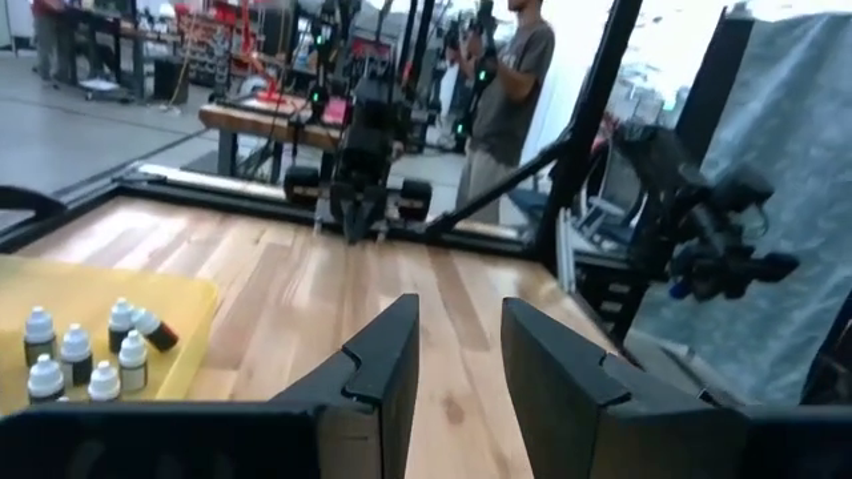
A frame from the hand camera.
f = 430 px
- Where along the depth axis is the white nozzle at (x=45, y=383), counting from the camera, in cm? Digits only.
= 28.2
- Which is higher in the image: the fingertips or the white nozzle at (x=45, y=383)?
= the fingertips
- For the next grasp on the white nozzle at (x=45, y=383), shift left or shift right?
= left
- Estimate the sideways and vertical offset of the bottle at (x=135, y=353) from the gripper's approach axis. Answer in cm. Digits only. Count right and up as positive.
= -23.1, -13.1
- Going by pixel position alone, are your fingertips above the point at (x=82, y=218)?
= no
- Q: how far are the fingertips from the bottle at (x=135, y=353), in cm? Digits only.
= 31.8
